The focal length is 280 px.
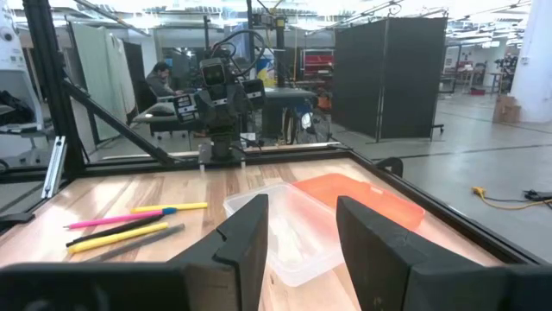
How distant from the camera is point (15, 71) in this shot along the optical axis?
310.9 centimetres

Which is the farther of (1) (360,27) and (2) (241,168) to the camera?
(1) (360,27)

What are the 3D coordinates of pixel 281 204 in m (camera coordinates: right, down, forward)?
(0.008, 0.087, 0.523)

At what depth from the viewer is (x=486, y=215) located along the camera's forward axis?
2163 millimetres

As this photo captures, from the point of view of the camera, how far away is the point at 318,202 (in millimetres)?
473

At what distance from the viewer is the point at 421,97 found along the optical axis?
13.105 feet

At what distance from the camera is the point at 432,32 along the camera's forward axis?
12.266 ft

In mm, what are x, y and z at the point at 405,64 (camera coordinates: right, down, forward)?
(1776, -1288, 3866)

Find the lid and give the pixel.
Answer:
(360,196)

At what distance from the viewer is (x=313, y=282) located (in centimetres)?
34.4

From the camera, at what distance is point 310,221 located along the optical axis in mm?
468

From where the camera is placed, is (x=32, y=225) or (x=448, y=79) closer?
(x=32, y=225)

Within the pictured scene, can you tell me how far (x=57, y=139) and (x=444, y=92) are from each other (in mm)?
6302

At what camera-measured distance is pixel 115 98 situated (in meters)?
4.640

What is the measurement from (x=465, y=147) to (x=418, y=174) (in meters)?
1.394

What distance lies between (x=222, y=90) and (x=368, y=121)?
4059 mm

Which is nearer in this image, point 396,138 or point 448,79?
point 396,138

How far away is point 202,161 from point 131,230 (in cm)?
29.6
